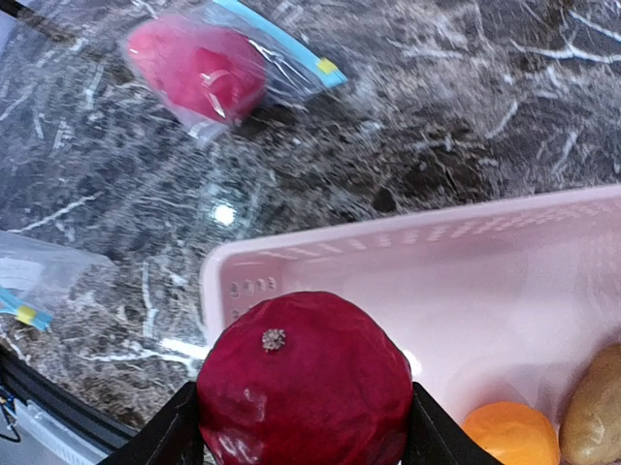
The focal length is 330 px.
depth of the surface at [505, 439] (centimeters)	14.0
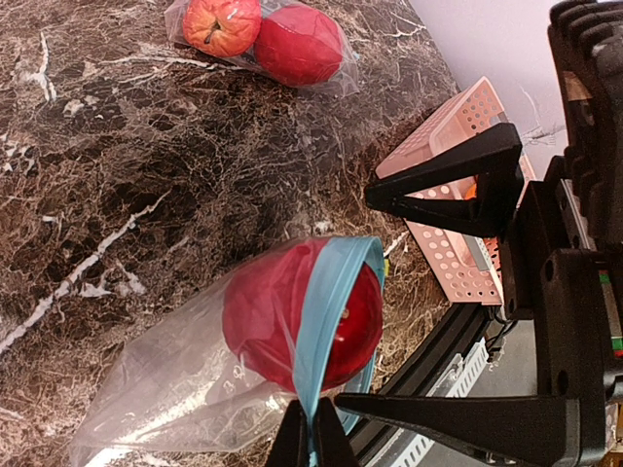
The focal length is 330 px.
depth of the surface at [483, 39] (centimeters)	51.1
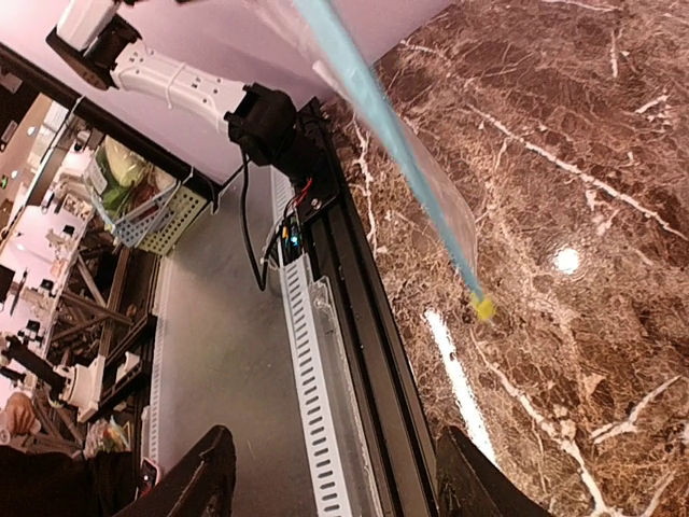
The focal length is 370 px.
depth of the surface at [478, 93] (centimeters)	37.8
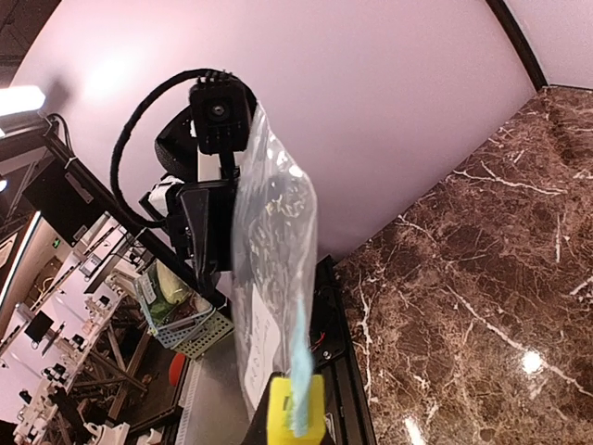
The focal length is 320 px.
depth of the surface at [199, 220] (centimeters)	19.5
